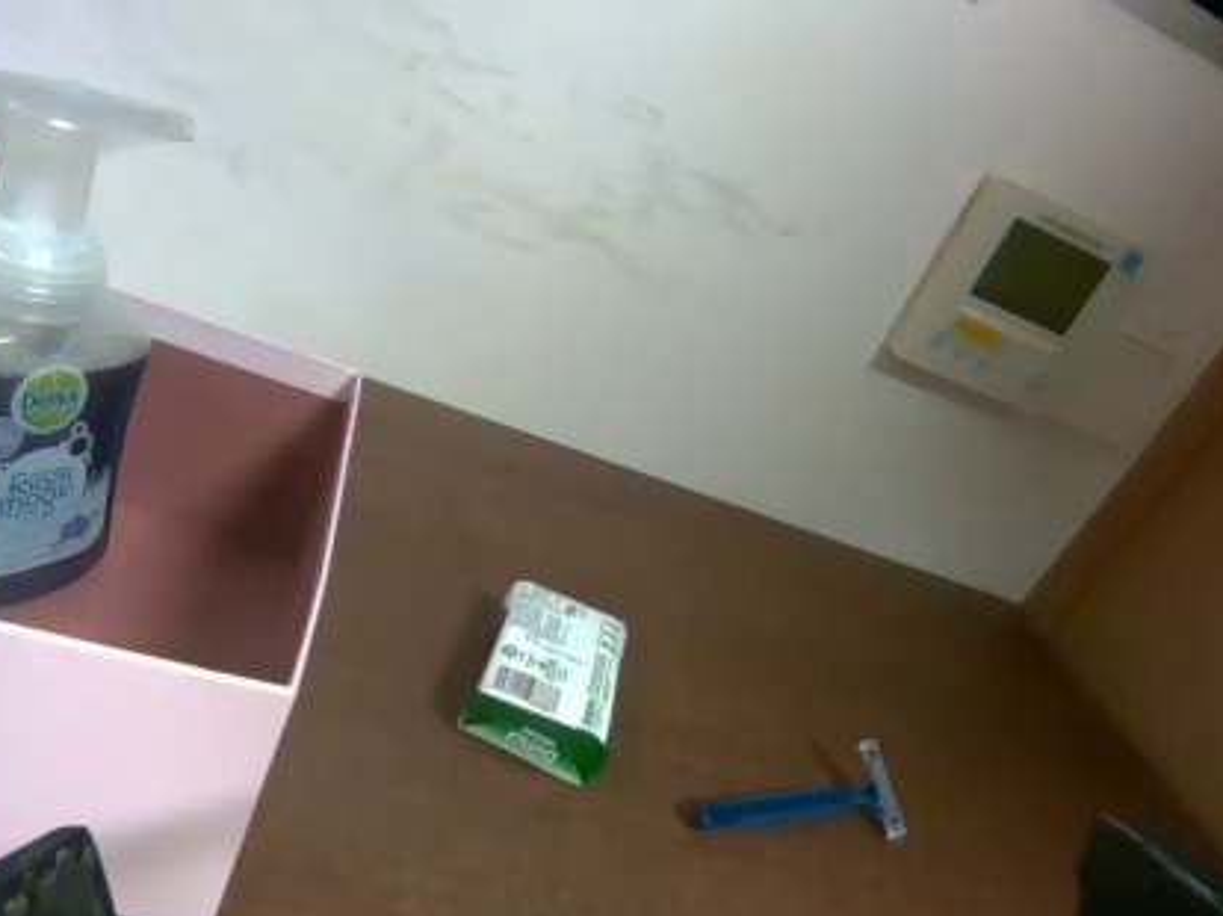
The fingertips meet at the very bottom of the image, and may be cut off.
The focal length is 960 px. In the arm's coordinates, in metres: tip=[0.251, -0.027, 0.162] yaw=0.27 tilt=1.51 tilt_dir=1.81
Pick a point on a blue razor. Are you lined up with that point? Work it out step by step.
Blue razor: pixel (807, 802)
Going straight down, the gripper lands: below the picture
Gap right in the picture ≈ 0.183 m
Gap up in the picture ≈ 0.242 m
Picture right, in the arm's axes = (cos(yaw), sin(yaw)) = (cos(0.27), sin(0.27)) = (0.964, 0.267)
Picture up, in the arm's axes = (-sin(yaw), cos(yaw)) = (-0.267, 0.964)
Move = gap right × picture right + gap up × picture up = 0.183 × (0.964, 0.267) + 0.242 × (-0.267, 0.964) = (0.112, 0.282) m
Target = tip + move = (0.251, -0.027) + (0.112, 0.282) = (0.363, 0.255) m
Distance to move = √(0.112² + 0.282²) = 0.303 m
Lined up (within 0.02 m)? 0.303 ≥ 0.02, so no
